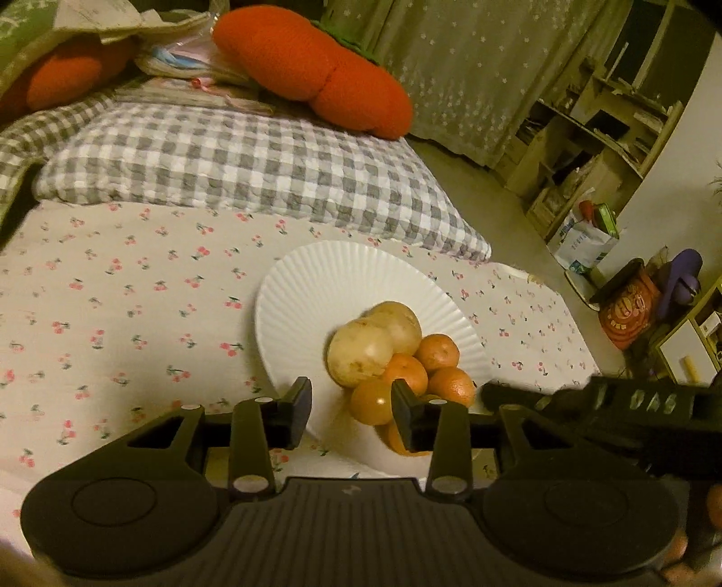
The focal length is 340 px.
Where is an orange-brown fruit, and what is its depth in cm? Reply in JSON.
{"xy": [372, 402], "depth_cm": 20.2}
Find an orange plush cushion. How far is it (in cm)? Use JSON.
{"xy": [316, 68], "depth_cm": 34.5}
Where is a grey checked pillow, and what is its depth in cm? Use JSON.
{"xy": [235, 172], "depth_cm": 32.1}
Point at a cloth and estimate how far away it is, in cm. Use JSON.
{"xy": [113, 307], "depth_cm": 22.2}
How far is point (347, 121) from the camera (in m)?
0.41
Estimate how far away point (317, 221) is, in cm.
37.0
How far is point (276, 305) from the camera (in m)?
0.22
